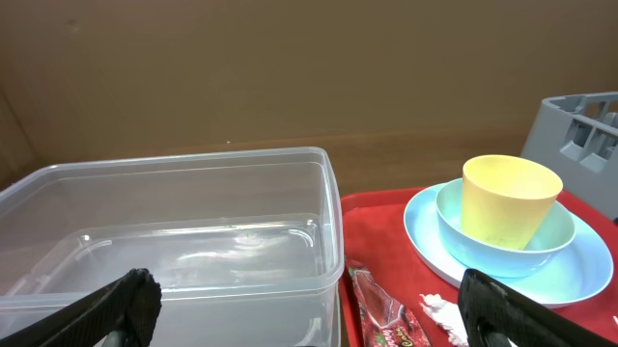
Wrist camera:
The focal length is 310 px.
From the camera's view, compared with the red snack wrapper, is the yellow cup right or left?
=> Right
The yellow cup remains still. In the picture, must the red snack wrapper travel down or up to get to it?
=> Up
Does a forward translation of 320 millimetres carry the gripper's fingertips past the point level with the yellow cup? Answer yes or no.
=> Yes
